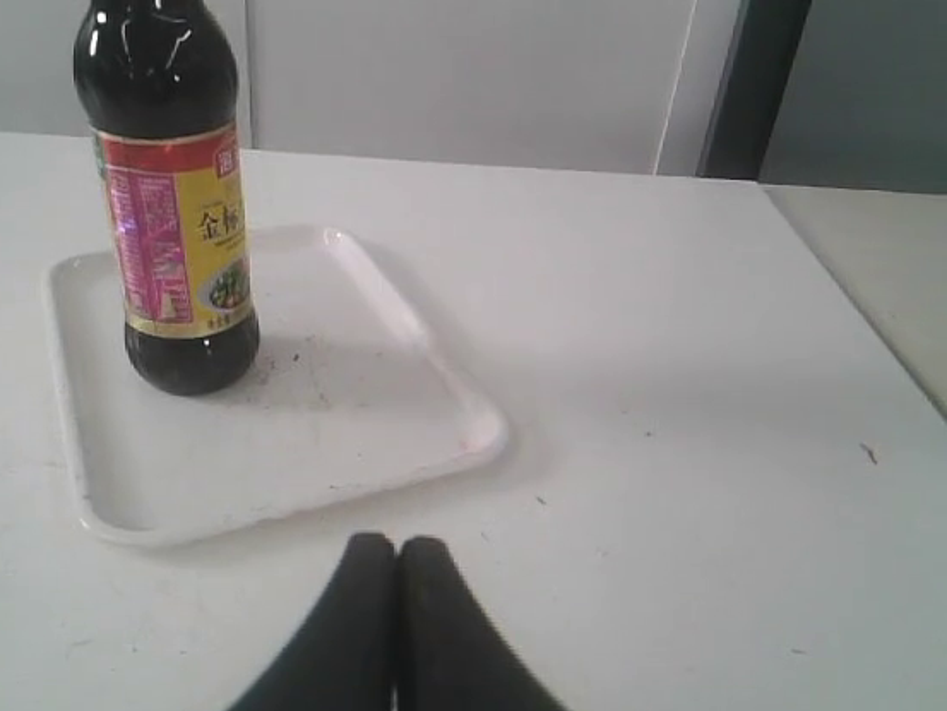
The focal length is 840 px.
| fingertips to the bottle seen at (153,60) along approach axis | 9.6 inches |
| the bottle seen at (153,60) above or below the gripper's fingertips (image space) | Above |
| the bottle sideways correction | Left: 3.5 inches |
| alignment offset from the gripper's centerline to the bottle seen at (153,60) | Left: 3.5 inches, then up: 2.8 inches |
